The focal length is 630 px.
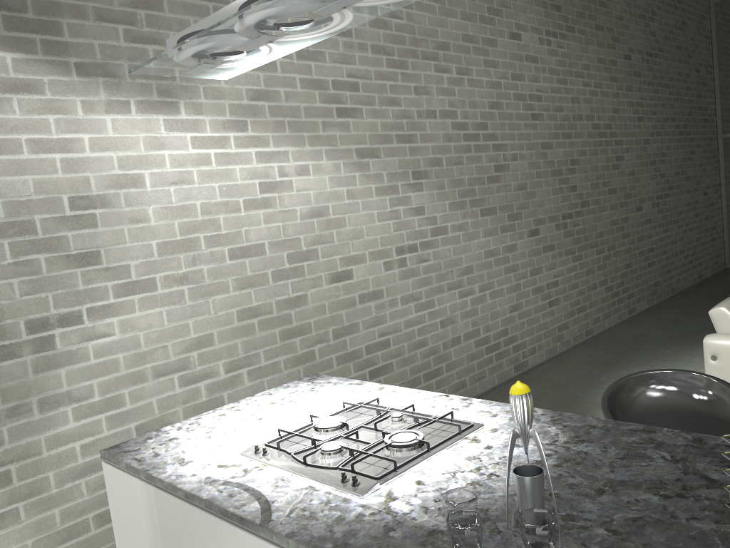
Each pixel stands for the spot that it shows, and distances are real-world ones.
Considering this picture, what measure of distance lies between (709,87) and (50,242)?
31.4 ft

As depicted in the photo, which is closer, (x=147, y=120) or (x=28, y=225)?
(x=28, y=225)

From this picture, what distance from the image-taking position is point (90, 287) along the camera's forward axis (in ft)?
9.73

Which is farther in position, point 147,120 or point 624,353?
point 624,353

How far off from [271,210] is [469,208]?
1961 mm

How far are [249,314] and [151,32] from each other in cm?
156

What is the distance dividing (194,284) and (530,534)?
256cm

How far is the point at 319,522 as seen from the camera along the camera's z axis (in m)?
1.36

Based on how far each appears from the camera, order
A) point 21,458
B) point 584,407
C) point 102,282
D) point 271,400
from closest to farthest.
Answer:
point 271,400 → point 21,458 → point 102,282 → point 584,407

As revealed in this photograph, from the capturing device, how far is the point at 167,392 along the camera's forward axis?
3.24 metres

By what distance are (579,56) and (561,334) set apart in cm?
285

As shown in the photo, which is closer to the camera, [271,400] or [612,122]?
[271,400]

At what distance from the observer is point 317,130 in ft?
13.0

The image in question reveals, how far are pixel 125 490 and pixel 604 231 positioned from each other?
19.8ft

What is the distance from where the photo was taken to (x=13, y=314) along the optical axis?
273 cm

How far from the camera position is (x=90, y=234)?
2.97m

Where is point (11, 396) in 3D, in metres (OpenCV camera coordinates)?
(-1.52, 0.53, 2.72)

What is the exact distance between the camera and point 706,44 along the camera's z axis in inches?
366

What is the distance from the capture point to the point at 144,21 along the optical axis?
125 inches

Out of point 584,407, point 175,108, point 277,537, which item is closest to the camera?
point 277,537

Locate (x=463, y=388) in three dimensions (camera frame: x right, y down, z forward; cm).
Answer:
(78, 91, 500)

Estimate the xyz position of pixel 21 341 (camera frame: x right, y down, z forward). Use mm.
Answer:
(-1498, 293, 2753)

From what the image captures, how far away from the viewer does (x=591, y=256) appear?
21.6 ft
